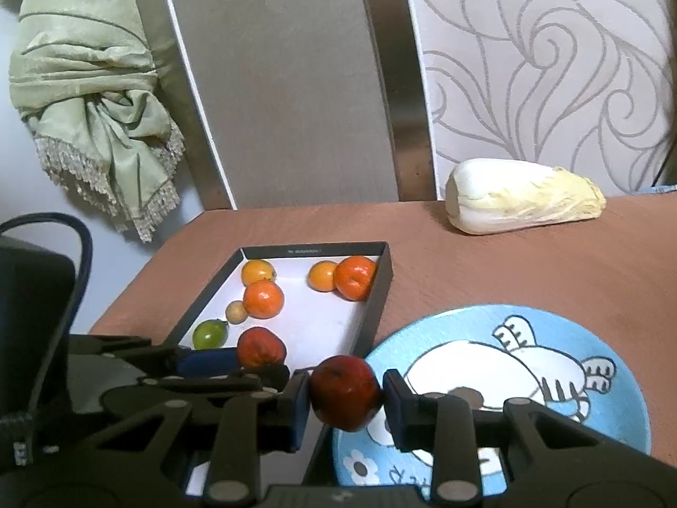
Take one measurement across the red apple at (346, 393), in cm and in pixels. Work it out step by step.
Physical span: about 2.7 cm
Endpoints: (346, 355), (346, 430)
Span in the image = 430 - 355 = 75 px
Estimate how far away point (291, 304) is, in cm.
39.2
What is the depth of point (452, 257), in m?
0.404
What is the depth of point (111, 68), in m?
0.422
